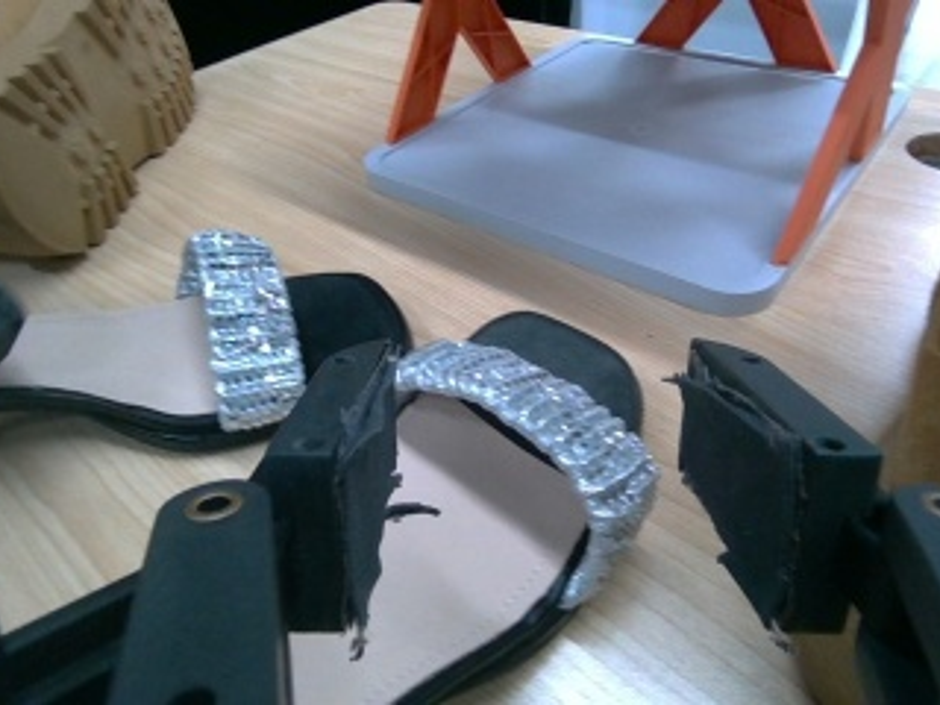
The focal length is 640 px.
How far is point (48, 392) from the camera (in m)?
0.23
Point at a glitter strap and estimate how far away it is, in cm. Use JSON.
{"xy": [533, 409], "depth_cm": 17.2}
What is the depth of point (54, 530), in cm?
21.7
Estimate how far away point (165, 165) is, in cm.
41.8
